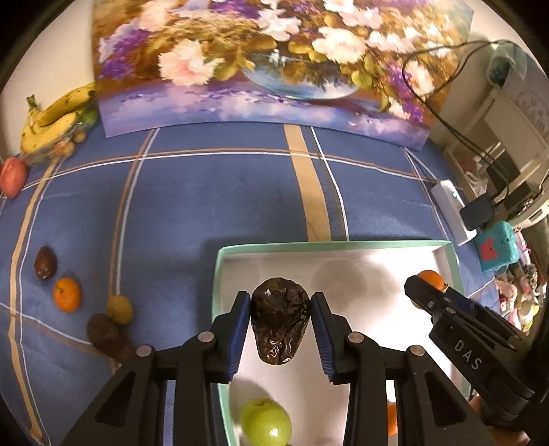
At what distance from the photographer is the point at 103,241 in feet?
0.548

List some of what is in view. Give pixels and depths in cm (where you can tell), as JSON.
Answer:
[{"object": "white tray", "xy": [343, 245], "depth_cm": 18.9}, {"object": "red fruit", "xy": [13, 176]}, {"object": "yellowish fruit", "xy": [119, 309], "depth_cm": 13.4}, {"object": "green apple", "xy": [266, 424]}, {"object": "brown fruit", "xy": [102, 332]}, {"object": "dark wrinkled fruit", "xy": [280, 325], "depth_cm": 11.1}]

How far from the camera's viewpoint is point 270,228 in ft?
0.667

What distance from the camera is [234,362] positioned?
7.3 centimetres

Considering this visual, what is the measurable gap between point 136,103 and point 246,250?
0.893 ft

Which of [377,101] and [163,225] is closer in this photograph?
[163,225]

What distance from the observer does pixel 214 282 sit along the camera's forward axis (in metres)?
0.150

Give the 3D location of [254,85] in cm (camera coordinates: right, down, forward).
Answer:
(-3.1, -20.9, 22.8)

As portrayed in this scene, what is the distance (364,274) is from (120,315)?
0.237 m

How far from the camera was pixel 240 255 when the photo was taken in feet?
0.568

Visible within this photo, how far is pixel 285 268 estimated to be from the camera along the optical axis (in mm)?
191

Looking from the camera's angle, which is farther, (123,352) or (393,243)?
(393,243)

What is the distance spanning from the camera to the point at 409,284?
143mm

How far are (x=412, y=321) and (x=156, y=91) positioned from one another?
0.437 metres

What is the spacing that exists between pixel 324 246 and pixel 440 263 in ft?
0.638

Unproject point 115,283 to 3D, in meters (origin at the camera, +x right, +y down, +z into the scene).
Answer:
(-0.156, 0.041, 0.157)

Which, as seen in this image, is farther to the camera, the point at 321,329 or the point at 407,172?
the point at 407,172

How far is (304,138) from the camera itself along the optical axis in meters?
0.275
